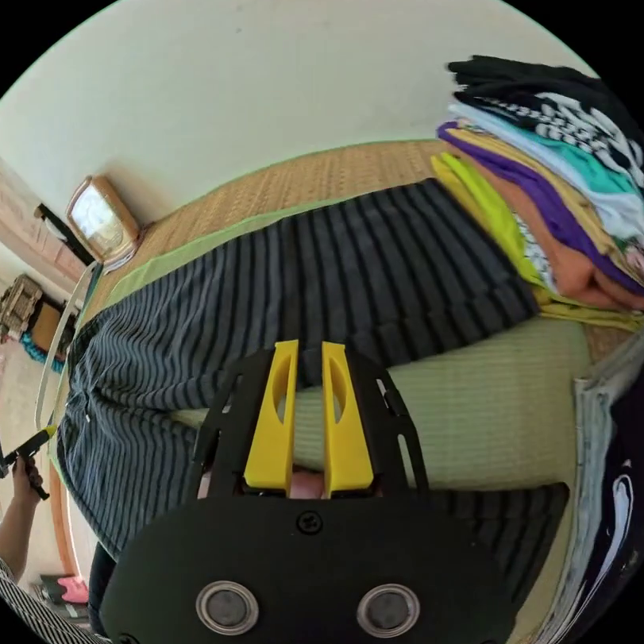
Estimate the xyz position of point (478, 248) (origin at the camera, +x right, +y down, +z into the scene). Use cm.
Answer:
(18.3, -9.1, 22.1)

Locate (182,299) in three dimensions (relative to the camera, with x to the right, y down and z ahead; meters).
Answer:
(-0.244, -0.045, 0.347)

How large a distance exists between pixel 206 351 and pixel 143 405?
14.2 cm

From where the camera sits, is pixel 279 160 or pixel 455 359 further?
pixel 279 160

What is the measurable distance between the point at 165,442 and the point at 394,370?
0.287 m

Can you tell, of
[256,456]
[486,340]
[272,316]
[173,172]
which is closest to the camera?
[256,456]

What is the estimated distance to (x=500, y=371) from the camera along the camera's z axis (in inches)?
6.69

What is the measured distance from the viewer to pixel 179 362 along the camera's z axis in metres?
0.274

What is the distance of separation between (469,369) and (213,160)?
71.2 cm

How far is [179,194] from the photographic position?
0.558 m

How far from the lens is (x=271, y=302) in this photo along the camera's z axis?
10.97 inches

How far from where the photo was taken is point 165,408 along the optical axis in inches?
9.53

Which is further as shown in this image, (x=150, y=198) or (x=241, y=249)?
(x=150, y=198)

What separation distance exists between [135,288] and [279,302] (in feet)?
1.541

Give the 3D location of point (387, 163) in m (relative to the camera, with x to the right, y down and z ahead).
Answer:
(0.132, -0.319, 0.382)

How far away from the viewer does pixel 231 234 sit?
1.300 ft

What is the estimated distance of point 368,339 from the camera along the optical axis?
0.698 feet

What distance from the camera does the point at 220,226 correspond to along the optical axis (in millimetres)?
435

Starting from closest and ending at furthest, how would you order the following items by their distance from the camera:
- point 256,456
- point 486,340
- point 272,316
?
1. point 256,456
2. point 486,340
3. point 272,316

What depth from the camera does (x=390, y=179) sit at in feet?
1.163

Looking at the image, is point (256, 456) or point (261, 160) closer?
point (256, 456)

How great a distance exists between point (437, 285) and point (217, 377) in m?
0.265

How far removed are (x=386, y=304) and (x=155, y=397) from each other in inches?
13.00
